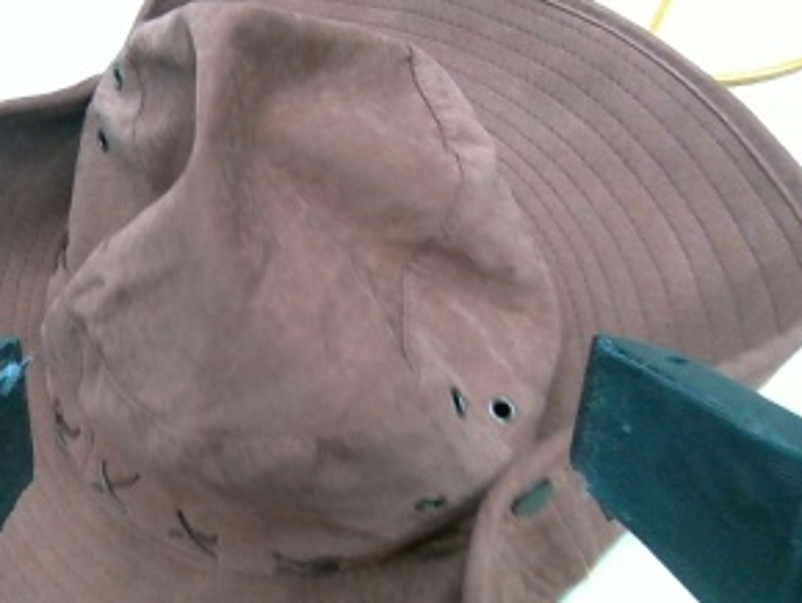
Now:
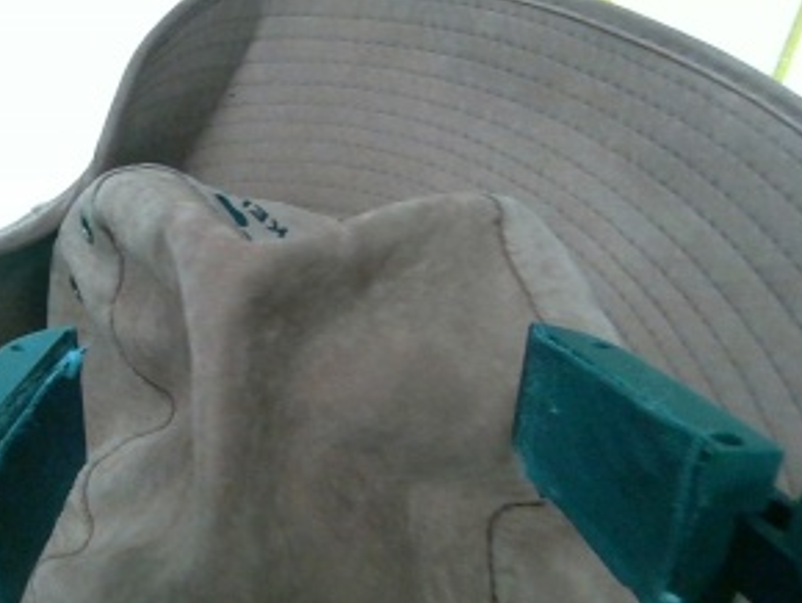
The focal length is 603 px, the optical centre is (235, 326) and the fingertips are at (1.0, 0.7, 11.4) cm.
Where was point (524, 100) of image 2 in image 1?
[452, 43]
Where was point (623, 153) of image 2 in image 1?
[523, 77]
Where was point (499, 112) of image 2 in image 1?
[430, 48]
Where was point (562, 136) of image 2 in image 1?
[480, 68]
